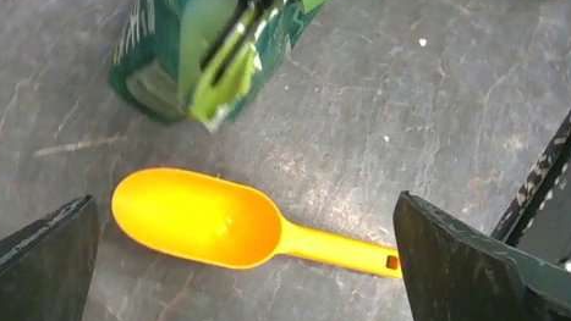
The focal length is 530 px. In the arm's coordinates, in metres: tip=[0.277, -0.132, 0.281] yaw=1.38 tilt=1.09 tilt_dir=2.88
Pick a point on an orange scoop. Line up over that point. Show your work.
Orange scoop: pixel (199, 217)
Spot straight below the gripper: (202, 236)
Gap right in the picture ≈ -0.003 m
Gap up in the picture ≈ 0.014 m
Picture right, in the arm's axes = (cos(yaw), sin(yaw)) = (cos(1.38), sin(1.38)) = (0.190, 0.982)
Picture up, in the arm's axes = (-sin(yaw), cos(yaw)) = (-0.982, 0.190)
Move = gap right × picture right + gap up × picture up = -0.003 × (0.190, 0.982) + 0.014 × (-0.982, 0.190) = (-0.014, 0.000) m
Goal = tip + move = (0.277, -0.132) + (-0.014, 0.000) = (0.263, -0.132) m
Length of the move = √((-0.014)² + 0.000²) = 0.014 m
Already lined up (within 0.02 m)? 0.014 < 0.02, so yes
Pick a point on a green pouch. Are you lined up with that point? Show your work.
Green pouch: pixel (185, 6)
Spot straight below the gripper: (202, 236)
Gap right in the picture ≈ -0.019 m
Gap up in the picture ≈ 0.129 m
Picture right, in the arm's axes = (cos(yaw), sin(yaw)) = (cos(1.38), sin(1.38)) = (0.190, 0.982)
Picture up, in the arm's axes = (-sin(yaw), cos(yaw)) = (-0.982, 0.190)
Move = gap right × picture right + gap up × picture up = -0.019 × (0.190, 0.982) + 0.129 × (-0.982, 0.190) = (-0.130, 0.006) m
Goal = tip + move = (0.277, -0.132) + (-0.130, 0.006) = (0.147, -0.126) m
Length of the move = √((-0.130)² + 0.006²) = 0.130 m
Lined up (within 0.02 m)? 0.130 ≥ 0.02, so no
